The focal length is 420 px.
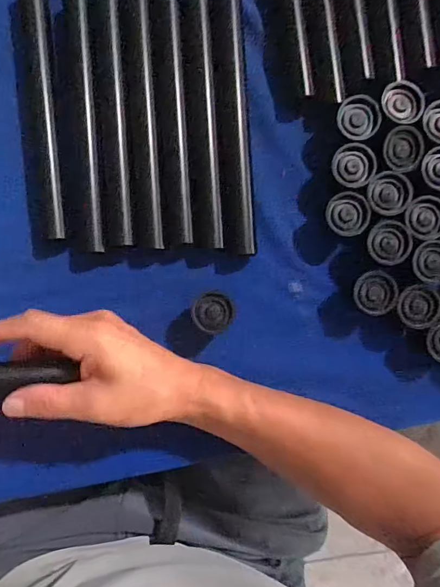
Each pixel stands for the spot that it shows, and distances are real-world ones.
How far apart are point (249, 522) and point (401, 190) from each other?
35.0 cm

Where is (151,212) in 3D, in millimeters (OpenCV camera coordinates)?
(-58, -67, 348)

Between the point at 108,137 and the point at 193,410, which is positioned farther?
the point at 108,137

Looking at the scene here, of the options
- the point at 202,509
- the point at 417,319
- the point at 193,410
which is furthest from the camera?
the point at 202,509

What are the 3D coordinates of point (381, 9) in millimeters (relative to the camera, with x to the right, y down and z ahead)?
(133, -235, 365)

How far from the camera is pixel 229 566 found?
1.084 ft

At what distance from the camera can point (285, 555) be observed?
0.43 m

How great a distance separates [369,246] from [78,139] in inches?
10.07

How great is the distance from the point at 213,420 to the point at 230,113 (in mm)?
248

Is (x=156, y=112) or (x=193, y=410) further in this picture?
(x=156, y=112)

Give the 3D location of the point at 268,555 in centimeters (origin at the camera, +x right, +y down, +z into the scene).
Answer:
(5.0, 27.1, 42.6)

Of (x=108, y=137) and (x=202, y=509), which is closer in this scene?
(x=108, y=137)

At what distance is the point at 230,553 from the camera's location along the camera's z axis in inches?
16.45

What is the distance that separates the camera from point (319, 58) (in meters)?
0.37

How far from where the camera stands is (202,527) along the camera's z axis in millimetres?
417

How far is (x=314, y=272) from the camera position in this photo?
0.37 meters

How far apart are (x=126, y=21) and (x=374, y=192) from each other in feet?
0.81

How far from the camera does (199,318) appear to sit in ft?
1.11

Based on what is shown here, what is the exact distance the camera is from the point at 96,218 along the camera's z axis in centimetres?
34.5

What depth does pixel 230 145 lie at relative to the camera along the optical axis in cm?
35.1

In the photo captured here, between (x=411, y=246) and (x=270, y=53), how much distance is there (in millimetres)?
202

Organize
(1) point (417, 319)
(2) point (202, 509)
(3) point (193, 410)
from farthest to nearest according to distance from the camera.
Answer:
(2) point (202, 509) > (1) point (417, 319) > (3) point (193, 410)

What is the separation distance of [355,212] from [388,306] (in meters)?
0.08
